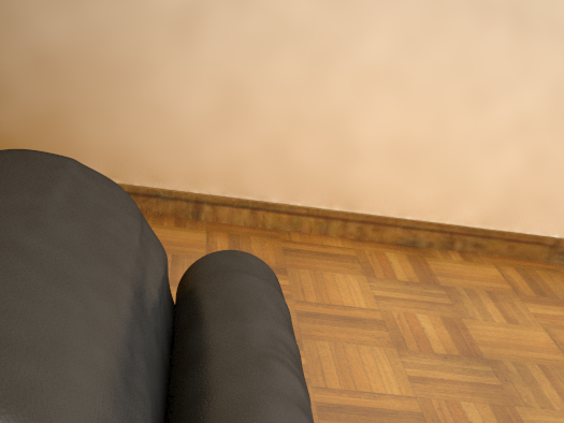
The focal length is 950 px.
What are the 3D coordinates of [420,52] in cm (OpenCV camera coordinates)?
(48, -55, 326)

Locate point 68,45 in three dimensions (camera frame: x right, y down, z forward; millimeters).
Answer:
(-716, -557, 3166)

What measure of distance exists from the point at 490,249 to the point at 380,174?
20.3 inches

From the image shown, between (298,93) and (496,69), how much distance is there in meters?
0.71

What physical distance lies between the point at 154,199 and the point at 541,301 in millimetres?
1370

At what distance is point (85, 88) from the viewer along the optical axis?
10.6 feet

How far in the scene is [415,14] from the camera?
10.6 ft

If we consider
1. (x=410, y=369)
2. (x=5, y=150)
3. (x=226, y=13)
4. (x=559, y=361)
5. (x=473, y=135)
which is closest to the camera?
(x=5, y=150)

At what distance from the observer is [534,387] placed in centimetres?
253

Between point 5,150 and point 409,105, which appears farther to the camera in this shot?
point 409,105

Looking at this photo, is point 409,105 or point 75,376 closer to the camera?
point 75,376

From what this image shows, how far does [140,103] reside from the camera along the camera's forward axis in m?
3.25

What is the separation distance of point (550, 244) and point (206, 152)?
1.32 metres

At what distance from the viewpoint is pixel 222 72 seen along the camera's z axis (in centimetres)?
323

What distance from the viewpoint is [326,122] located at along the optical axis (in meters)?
3.32

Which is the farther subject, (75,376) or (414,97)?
(414,97)

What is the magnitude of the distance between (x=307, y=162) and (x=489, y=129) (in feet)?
2.17

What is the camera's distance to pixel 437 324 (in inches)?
111

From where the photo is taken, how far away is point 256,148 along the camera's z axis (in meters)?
3.33

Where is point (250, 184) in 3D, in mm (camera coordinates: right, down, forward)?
(-110, -98, 3370)

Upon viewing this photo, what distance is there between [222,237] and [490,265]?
3.17ft

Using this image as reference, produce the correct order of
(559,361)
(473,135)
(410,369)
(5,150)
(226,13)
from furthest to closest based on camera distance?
1. (473,135)
2. (226,13)
3. (559,361)
4. (410,369)
5. (5,150)

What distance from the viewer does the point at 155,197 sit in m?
3.35
